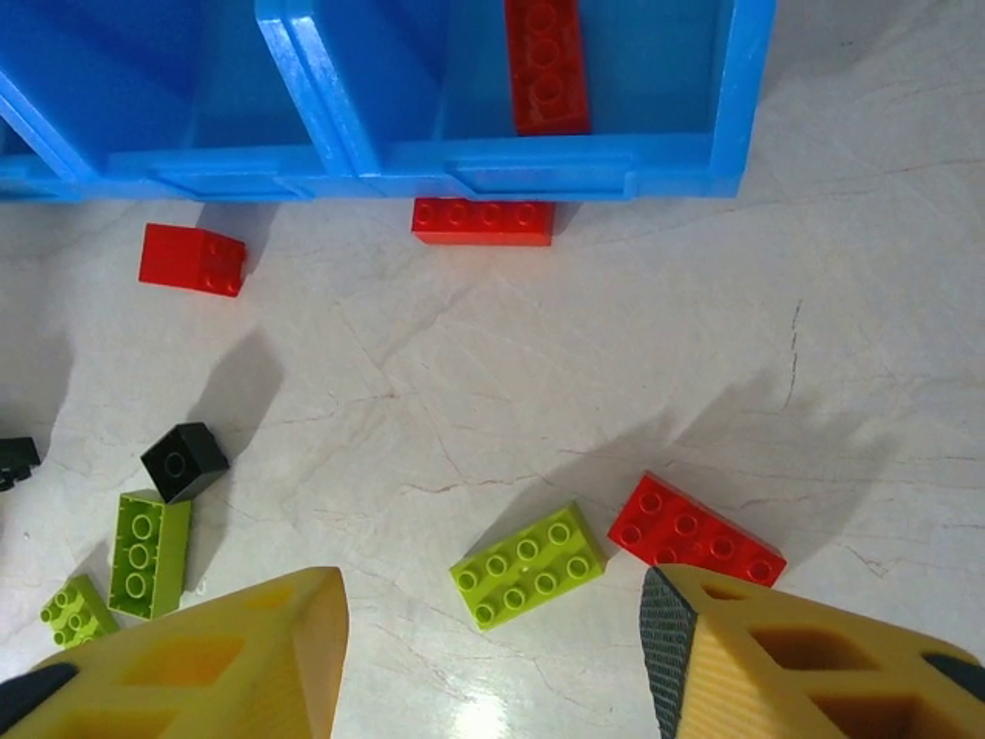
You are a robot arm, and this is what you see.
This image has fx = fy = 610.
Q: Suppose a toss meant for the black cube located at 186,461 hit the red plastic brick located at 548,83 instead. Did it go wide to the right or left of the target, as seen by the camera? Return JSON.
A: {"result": "right"}
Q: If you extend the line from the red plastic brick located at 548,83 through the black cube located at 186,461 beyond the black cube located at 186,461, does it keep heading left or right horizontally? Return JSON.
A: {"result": "left"}
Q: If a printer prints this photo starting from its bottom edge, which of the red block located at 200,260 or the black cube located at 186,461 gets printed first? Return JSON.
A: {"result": "the black cube"}
